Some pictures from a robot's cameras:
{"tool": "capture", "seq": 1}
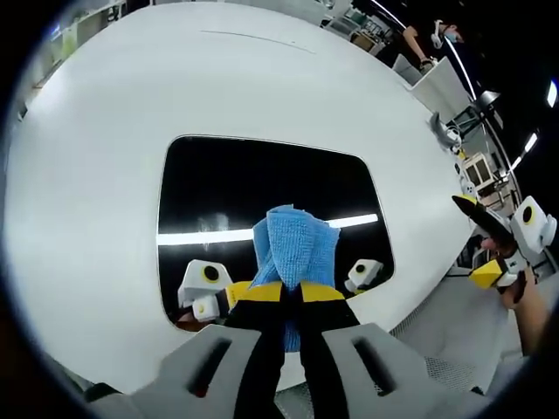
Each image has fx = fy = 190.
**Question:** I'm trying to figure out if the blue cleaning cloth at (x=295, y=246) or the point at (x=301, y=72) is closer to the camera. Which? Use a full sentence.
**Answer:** Of the two, the blue cleaning cloth at (x=295, y=246) and the point at (x=301, y=72), the one nearest the camera is the blue cleaning cloth at (x=295, y=246).

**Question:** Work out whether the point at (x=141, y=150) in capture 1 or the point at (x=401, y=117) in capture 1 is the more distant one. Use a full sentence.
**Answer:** Of the point at (x=141, y=150) in capture 1 and the point at (x=401, y=117) in capture 1, the camera is farther from the point at (x=401, y=117) in capture 1.

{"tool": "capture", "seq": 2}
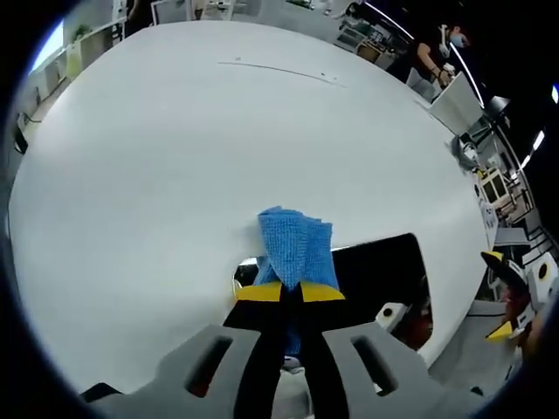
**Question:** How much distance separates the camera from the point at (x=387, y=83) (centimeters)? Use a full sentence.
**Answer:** The camera sees the point at (x=387, y=83) at a depth of 63cm.

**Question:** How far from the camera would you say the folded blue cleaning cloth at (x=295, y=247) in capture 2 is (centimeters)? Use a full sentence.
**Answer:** In camera coordinates, the folded blue cleaning cloth at (x=295, y=247) in capture 2 has a depth of 12cm.

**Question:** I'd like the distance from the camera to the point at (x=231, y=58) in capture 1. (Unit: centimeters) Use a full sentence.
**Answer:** The camera depth at the point at (x=231, y=58) in capture 1 is 23cm.

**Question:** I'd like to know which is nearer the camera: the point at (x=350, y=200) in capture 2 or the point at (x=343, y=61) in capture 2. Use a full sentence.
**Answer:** Looking at the point at (x=350, y=200) in capture 2 and the point at (x=343, y=61) in capture 2, the camera sits closer to the point at (x=350, y=200) in capture 2.

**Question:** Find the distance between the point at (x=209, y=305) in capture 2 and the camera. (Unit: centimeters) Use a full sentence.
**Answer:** The image puts the point at (x=209, y=305) in capture 2 at a depth of 11cm.

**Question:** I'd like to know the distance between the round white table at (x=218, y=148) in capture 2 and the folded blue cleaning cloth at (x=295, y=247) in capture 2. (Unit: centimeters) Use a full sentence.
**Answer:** The estimated distance from the folded blue cleaning cloth at (x=295, y=247) in capture 2 to the round white table at (x=218, y=148) in capture 2 is 13cm.

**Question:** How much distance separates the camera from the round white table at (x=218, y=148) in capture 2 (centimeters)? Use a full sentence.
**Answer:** The distance between the lens and the round white table at (x=218, y=148) in capture 2 is 18cm.

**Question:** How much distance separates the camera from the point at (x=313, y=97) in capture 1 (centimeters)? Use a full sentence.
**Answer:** The estimated depth of the point at (x=313, y=97) in capture 1 from the camera is 26cm.

